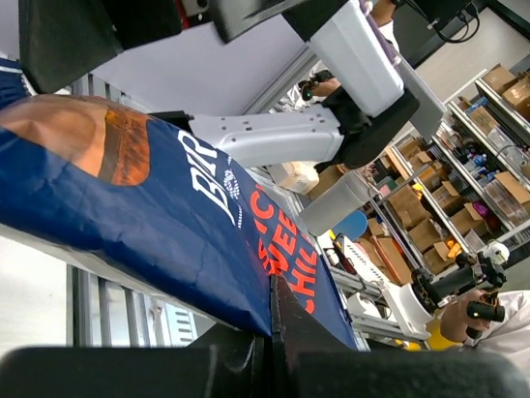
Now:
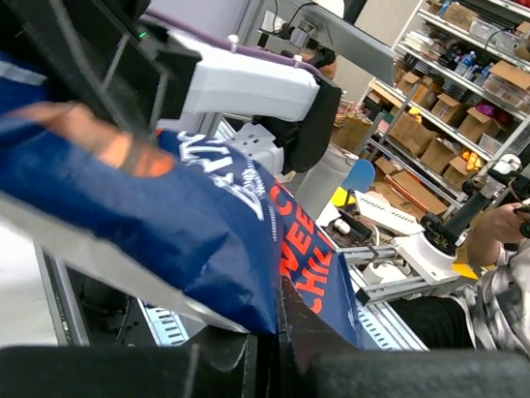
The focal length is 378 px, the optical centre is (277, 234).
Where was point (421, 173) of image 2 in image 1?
[405, 245]
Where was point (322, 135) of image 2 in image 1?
[381, 140]
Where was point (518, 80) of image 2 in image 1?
[517, 194]
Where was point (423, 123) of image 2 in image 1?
[421, 201]
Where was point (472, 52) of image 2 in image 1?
[484, 155]
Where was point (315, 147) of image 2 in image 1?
[373, 147]
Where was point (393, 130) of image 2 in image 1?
[392, 197]
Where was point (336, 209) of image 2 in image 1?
[330, 240]
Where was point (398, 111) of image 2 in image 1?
[403, 182]
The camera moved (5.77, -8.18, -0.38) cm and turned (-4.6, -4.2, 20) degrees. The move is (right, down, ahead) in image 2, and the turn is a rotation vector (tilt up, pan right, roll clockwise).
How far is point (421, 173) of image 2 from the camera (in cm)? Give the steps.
In image 1: (405, 245)
Lens distortion: small
Without the rotation = (405, 245) rotated by (4.6, 4.2, -20) degrees = (428, 164)
Disparity in y = 164 - 173 = -9 px, too small to triangulate
Depth ≈ 361.4 cm
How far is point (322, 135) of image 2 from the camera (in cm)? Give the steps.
In image 1: (381, 140)
Lens distortion: small
Without the rotation = (381, 140) rotated by (4.6, 4.2, -20) degrees = (368, 69)
Disparity in y = 69 - 135 = -66 px
Pixels from centre = 69 - 234 = -165 px
Depth = (focal length * move down - pixels from centre * move ahead) / disparity = (378 * (-8.18) - (-165) * (-0.38)) / (-66) = (-3092.04 - 62.7) / (-66) = -3154.74 / (-66) = 47.8 cm
